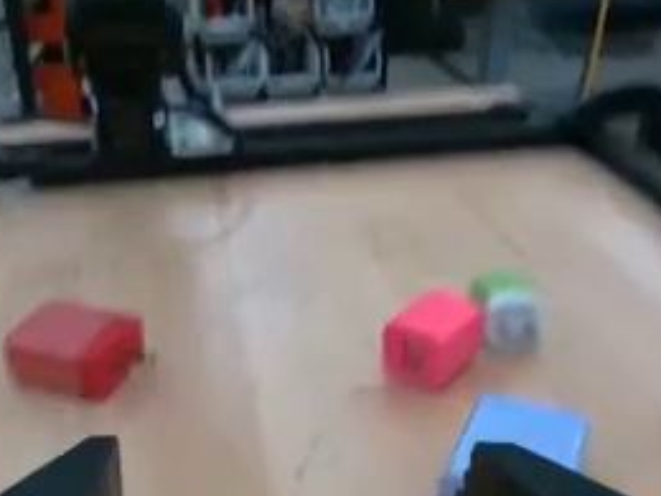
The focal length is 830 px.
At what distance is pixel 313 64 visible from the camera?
2284 millimetres

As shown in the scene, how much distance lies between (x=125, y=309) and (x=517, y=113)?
0.408 meters

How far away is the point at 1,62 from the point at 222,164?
7.402 ft

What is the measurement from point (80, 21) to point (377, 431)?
40.8cm

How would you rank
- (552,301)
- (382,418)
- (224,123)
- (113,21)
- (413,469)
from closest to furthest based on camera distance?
(413,469), (382,418), (552,301), (113,21), (224,123)

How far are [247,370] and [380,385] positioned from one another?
0.218 ft

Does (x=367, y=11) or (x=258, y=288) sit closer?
(x=258, y=288)

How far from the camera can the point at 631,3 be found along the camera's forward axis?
2935mm

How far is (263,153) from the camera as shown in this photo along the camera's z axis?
0.664 meters

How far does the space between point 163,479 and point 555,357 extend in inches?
8.22

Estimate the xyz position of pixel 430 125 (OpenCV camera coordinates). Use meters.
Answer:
(0.080, -0.099, 0.715)

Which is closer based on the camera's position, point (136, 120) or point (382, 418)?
point (382, 418)

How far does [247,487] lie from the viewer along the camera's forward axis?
0.334m

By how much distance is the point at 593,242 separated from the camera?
0.553 metres

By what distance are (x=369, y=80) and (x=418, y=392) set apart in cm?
198.3

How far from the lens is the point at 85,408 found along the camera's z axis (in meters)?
0.379

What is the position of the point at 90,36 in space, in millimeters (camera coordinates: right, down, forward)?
(-182, -159, 620)

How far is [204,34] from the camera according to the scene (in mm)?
2237

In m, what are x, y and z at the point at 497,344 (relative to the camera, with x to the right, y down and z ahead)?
(0.083, 0.050, 0.431)

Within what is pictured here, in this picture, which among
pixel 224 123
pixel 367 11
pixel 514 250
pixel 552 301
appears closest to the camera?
pixel 552 301

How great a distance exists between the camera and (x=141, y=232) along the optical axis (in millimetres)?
560

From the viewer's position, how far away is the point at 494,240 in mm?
555

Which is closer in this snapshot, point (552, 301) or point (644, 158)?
point (552, 301)
